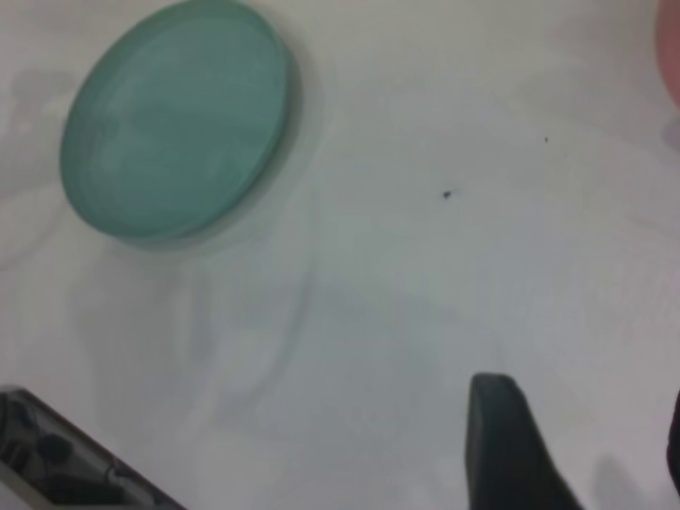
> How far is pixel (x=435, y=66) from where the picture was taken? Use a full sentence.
Relative to the camera, pixel (x=435, y=66) sits at a depth of 17.2 in.
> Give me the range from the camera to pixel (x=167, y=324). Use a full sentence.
The z-distance from the camera to pixel (x=167, y=324) is 18.0 in.
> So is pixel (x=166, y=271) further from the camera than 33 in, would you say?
nope
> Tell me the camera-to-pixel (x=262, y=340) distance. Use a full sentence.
The camera is separated from pixel (x=262, y=340) by 16.6 in.
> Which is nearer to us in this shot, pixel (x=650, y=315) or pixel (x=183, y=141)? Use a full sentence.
Pixel (x=650, y=315) and pixel (x=183, y=141) differ in depth, and the closer of them is pixel (x=650, y=315).
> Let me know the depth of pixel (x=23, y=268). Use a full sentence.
From where the picture was taken, pixel (x=23, y=268) is about 21.1 in away.
